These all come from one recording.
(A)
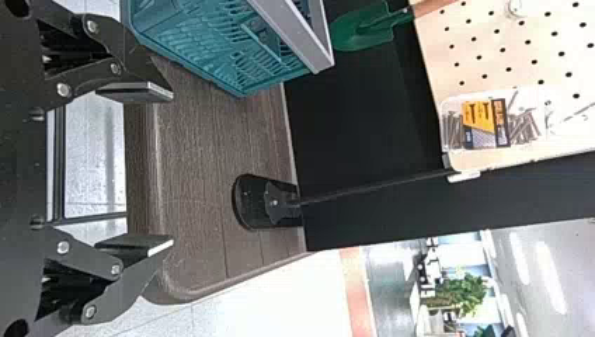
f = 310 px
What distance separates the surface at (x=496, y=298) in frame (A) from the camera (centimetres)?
roughly 358.6 centimetres
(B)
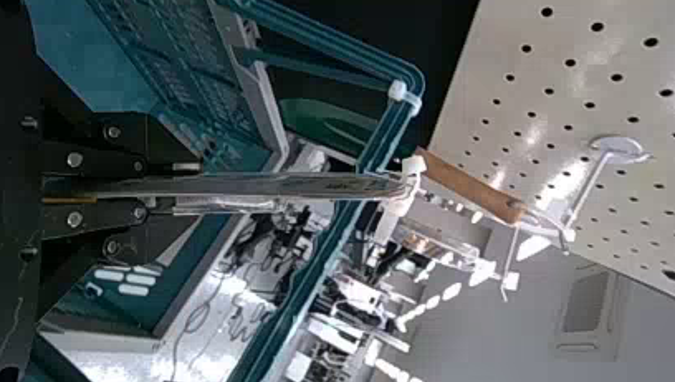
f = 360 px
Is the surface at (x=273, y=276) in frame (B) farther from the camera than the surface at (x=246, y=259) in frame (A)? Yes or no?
yes
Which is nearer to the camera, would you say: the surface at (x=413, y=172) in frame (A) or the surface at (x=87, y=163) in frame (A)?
the surface at (x=413, y=172) in frame (A)
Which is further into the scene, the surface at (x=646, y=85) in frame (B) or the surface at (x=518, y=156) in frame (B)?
the surface at (x=518, y=156) in frame (B)
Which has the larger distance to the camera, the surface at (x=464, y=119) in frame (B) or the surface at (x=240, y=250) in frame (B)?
the surface at (x=240, y=250) in frame (B)
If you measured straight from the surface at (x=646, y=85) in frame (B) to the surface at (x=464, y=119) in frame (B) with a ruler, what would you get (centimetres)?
roughly 13.6 centimetres
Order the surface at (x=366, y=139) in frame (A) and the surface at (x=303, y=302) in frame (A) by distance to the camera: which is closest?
the surface at (x=366, y=139) in frame (A)
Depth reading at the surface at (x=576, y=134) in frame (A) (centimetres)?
roughly 38.9 centimetres
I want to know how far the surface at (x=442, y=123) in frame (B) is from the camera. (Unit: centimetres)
roughly 35.2 centimetres
